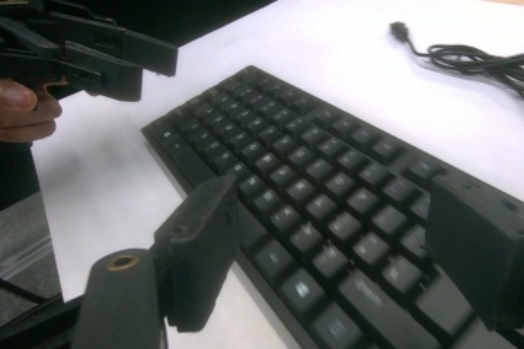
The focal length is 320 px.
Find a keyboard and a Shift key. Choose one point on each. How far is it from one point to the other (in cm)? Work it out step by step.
Keyboard: at (357, 288), depth ≈ 14.4 cm
Shift key: at (389, 322), depth ≈ 13.2 cm
Offset in the image plane ≈ 1.5 cm
Depth offset = 14.4 − 13.2 = 1.2 cm
Total distance = √(offset in the image plane² + depth offset²) = √(1.5² + 1.2²) = 1.9 cm
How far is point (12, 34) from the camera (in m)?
0.180
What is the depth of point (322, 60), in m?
0.348
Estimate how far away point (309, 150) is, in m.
0.223
